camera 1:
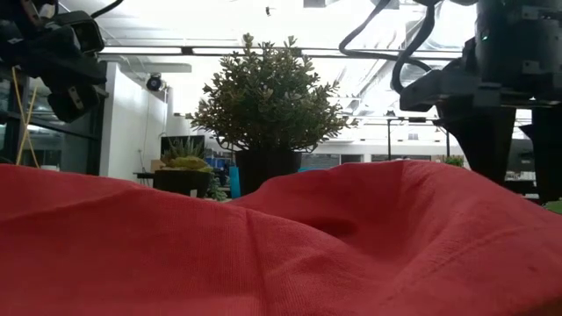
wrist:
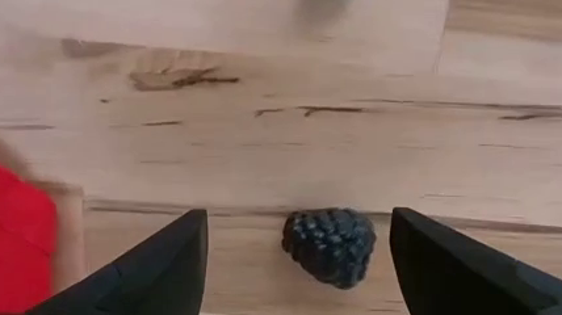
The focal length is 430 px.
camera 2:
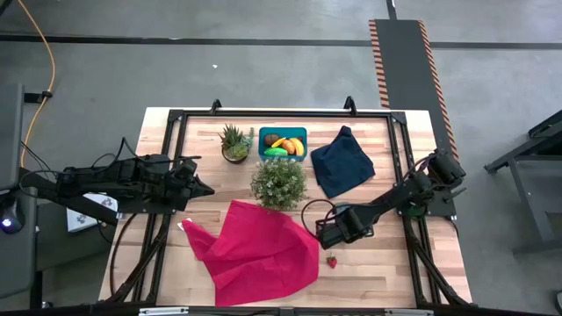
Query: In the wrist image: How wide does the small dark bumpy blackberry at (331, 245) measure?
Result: 1.0 inches
